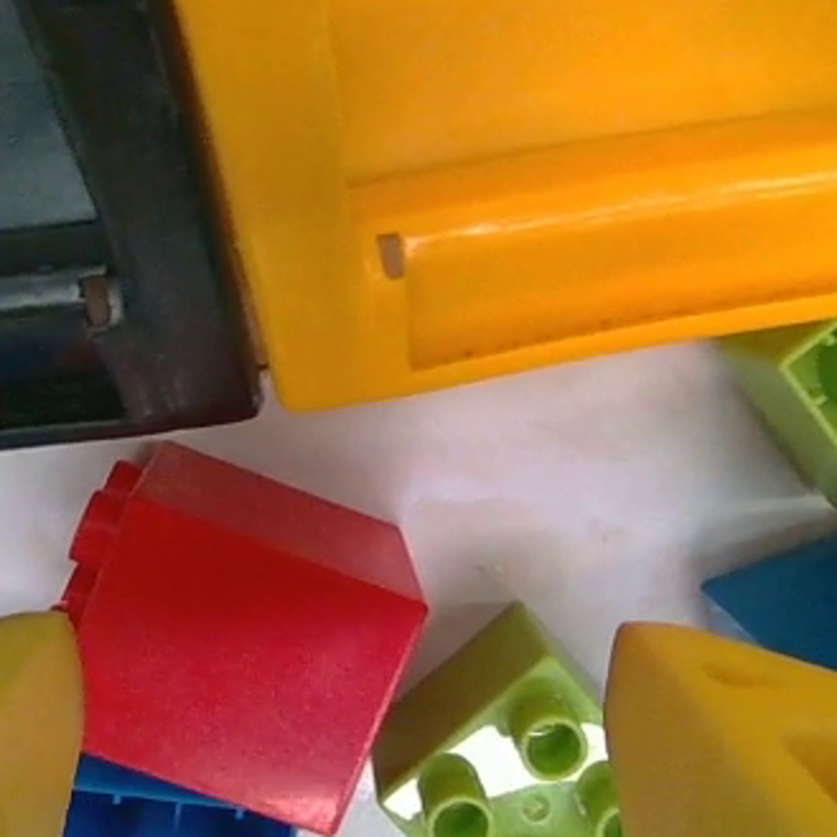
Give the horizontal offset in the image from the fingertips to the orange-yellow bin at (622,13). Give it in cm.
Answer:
Right: 3.9 cm
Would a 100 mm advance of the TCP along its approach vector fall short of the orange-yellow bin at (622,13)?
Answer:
No
